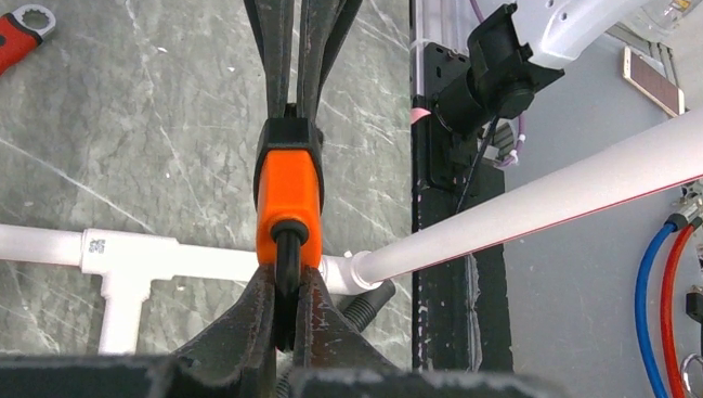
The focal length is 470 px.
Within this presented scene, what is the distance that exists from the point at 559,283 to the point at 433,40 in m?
0.34

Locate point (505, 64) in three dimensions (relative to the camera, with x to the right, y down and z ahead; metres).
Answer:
(0.142, -0.124, 0.452)

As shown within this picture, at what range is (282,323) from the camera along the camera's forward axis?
0.09 m

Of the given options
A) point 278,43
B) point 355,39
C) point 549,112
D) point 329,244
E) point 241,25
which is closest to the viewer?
point 278,43

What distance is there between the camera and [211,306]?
0.37 meters

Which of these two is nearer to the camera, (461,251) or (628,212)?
(461,251)

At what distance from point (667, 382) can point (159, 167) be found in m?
0.65

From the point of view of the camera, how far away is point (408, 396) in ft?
0.11

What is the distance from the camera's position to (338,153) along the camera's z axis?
49.1 cm

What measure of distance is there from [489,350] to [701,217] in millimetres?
494

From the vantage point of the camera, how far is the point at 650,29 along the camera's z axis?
0.88 metres

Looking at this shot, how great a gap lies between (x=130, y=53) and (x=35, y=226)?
0.18 metres

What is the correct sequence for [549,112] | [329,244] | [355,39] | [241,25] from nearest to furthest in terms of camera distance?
[329,244] → [241,25] → [355,39] → [549,112]

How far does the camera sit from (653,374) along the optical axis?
1.898 ft

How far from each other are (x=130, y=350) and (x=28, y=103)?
21.9 centimetres

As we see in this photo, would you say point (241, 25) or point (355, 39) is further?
point (355, 39)

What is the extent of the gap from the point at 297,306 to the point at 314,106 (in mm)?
89

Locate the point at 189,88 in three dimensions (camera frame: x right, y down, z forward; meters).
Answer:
(-0.154, -0.104, 0.435)

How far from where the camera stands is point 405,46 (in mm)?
599

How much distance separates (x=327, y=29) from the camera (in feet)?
0.54

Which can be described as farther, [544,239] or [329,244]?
[544,239]

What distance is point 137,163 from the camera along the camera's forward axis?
15.21 inches

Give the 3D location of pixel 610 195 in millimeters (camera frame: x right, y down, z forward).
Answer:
(112, -1, 212)
